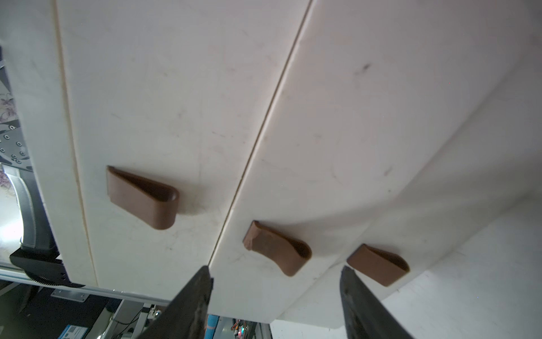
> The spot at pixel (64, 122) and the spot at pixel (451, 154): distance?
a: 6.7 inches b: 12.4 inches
a
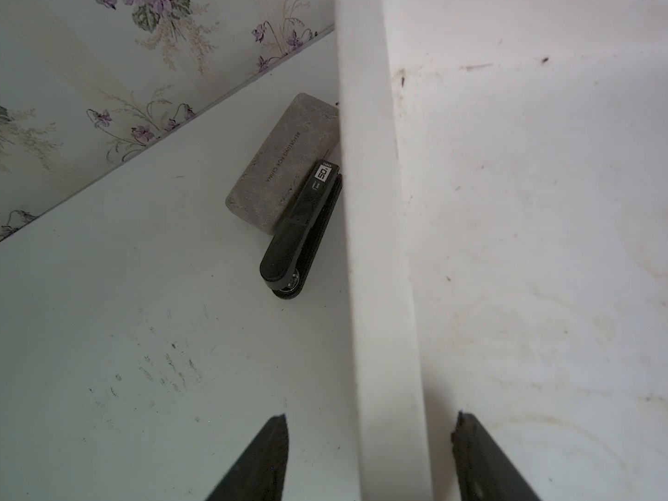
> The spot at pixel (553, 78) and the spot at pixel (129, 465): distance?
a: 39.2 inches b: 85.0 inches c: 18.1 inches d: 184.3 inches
c
